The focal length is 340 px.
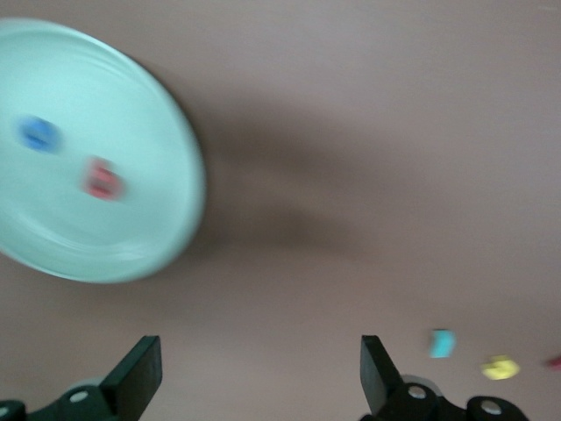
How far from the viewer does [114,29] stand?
0.24 m

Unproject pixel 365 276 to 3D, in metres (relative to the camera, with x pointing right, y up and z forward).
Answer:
(0.077, -0.058, 0.318)

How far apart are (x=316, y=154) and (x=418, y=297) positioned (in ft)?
0.57

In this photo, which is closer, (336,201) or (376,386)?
(376,386)

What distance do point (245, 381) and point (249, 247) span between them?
0.17 metres

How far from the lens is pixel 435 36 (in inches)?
9.45

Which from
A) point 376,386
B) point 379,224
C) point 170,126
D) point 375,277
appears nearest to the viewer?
point 376,386

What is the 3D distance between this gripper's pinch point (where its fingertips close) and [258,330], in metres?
0.19

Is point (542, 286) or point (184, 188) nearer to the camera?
point (184, 188)

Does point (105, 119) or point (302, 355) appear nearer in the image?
point (105, 119)

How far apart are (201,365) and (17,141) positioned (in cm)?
26.9

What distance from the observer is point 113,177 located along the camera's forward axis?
27.6cm

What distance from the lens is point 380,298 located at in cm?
32.7

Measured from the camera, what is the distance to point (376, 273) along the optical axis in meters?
0.32

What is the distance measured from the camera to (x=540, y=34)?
239 mm

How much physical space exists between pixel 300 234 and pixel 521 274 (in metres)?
0.21

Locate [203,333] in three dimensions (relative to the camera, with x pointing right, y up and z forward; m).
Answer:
(-0.081, -0.122, 0.347)

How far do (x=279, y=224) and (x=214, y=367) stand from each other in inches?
7.20

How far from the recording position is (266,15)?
236 mm

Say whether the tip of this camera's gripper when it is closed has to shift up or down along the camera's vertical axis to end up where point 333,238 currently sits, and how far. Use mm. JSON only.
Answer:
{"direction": "up", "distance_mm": 41}

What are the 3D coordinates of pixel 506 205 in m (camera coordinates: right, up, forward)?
(0.191, 0.007, 0.288)

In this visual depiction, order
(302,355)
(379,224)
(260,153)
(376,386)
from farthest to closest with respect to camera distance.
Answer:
(302,355) → (379,224) → (260,153) → (376,386)

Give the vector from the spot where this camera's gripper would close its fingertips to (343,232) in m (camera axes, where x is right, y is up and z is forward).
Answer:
(0.063, 0.046, 0.137)

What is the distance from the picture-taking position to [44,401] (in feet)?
1.26

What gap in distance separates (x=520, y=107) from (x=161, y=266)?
32.8 cm

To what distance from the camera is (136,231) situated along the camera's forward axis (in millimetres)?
290

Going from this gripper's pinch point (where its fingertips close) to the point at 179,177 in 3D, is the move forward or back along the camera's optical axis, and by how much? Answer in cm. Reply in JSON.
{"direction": "forward", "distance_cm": 9.6}
